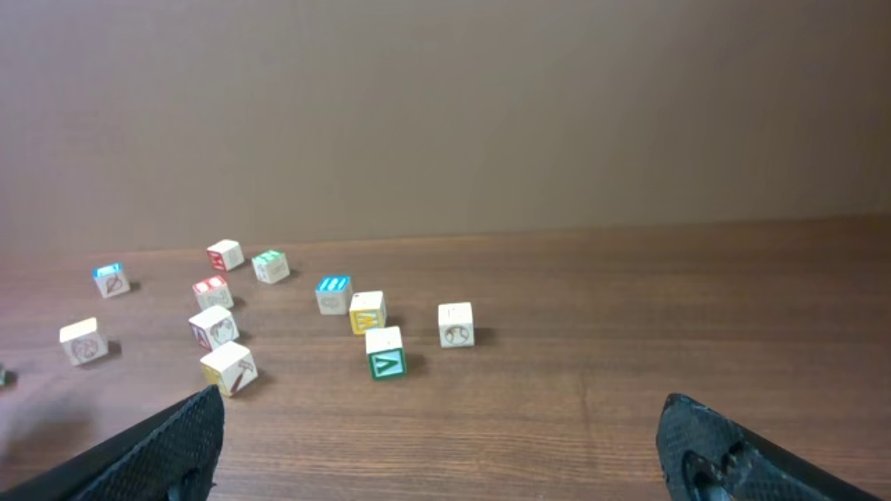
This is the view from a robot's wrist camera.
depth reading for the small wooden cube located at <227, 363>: 36.8 centimetres
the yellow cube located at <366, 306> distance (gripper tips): 34.2 centimetres
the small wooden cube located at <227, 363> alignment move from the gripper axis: left 17.7 centimetres, down 16.7 centimetres
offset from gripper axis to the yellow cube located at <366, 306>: left 7.3 centimetres, down 15.7 centimetres
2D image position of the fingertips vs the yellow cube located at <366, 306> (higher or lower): lower
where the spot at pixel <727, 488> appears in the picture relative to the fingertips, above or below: below
